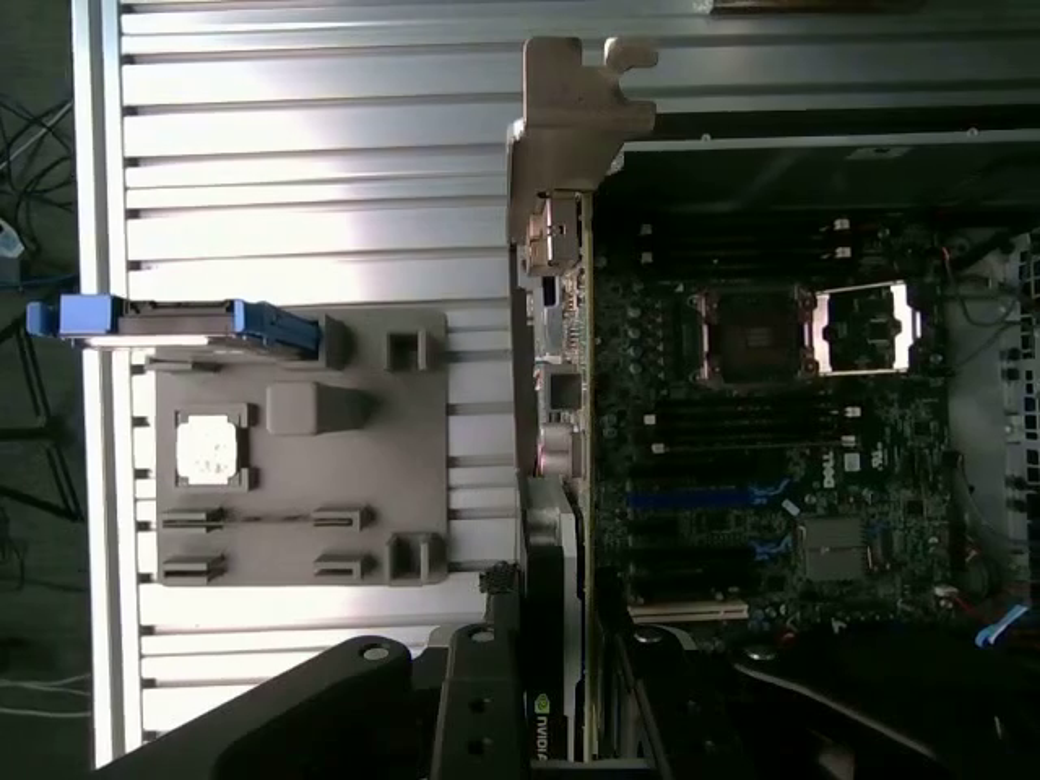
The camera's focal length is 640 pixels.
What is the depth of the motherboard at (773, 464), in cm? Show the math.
Physical size ≈ 30.5 cm
Edge pixels: (766, 216), (779, 630)
Size in the image = √((779 - 766)² + (630 - 216)²) = 414 px
Depth = focal length × physical size / size in the image = 640 × 30.5 / 414 = 47.1 cm
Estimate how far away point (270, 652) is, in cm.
48.5
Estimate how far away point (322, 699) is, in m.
0.086
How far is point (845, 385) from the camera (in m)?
0.470
